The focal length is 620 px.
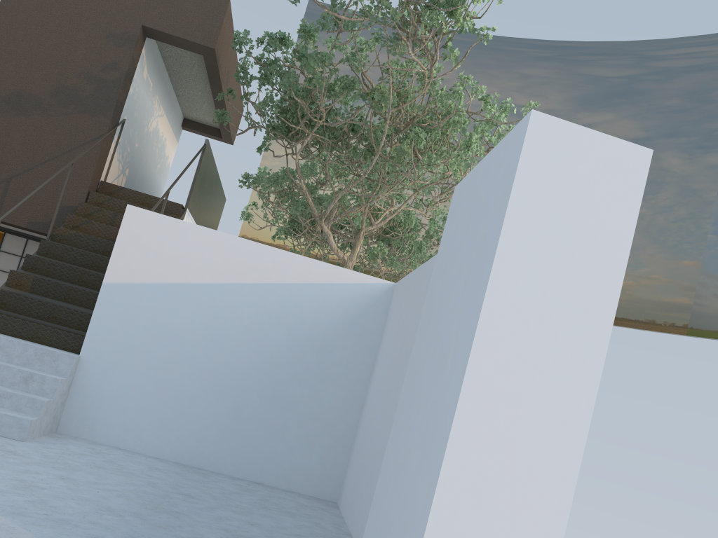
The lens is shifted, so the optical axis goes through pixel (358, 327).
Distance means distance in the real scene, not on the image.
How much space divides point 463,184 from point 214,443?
3.91 m

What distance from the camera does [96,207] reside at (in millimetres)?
7752

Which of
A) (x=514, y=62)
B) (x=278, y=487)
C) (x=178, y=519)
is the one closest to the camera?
(x=178, y=519)

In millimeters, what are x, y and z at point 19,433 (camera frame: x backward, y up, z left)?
(-4980, -852, 2728)

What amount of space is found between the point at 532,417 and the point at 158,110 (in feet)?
31.1

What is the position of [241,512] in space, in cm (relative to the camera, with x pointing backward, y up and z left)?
(-462, -138, 88)

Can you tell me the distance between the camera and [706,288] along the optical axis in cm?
1623

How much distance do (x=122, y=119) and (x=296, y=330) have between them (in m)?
4.57

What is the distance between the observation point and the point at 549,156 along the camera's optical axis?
2.23 meters

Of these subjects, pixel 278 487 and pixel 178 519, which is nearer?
pixel 178 519

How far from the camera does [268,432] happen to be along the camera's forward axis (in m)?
5.99

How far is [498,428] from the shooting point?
7.03 feet

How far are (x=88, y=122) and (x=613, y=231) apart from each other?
25.1 feet

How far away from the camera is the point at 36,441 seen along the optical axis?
16.8ft

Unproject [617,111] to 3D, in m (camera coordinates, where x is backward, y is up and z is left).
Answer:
(-18.74, 6.54, -7.82)

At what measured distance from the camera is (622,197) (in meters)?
2.26

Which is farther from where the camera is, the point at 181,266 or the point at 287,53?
the point at 287,53

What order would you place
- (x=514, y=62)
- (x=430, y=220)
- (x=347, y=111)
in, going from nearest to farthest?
(x=347, y=111) < (x=430, y=220) < (x=514, y=62)

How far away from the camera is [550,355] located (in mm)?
2184

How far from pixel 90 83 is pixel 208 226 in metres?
3.14

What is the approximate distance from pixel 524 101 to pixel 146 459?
59.5 ft

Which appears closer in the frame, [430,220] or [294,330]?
[294,330]

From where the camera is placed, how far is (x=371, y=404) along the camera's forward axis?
18.4ft
